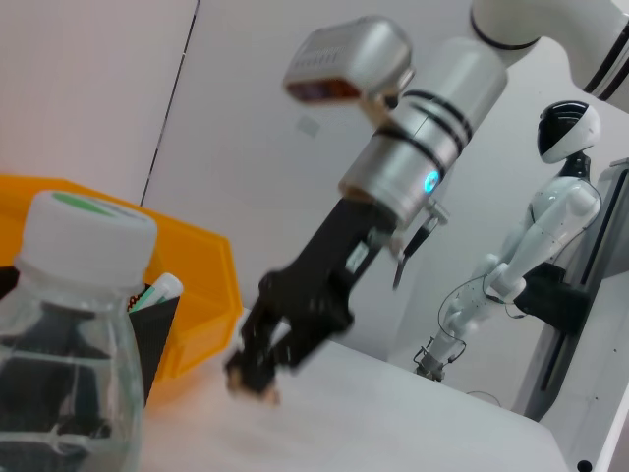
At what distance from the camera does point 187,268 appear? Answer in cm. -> About 55.4 centimeters from the camera.
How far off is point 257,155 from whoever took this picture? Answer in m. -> 0.844 meters, roughly.
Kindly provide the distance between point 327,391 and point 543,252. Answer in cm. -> Looks like 154.6 centimeters.
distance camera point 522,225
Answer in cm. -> Somewhere near 213.5 centimeters.
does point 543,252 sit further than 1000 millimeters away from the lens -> yes
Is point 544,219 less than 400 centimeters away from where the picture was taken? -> yes
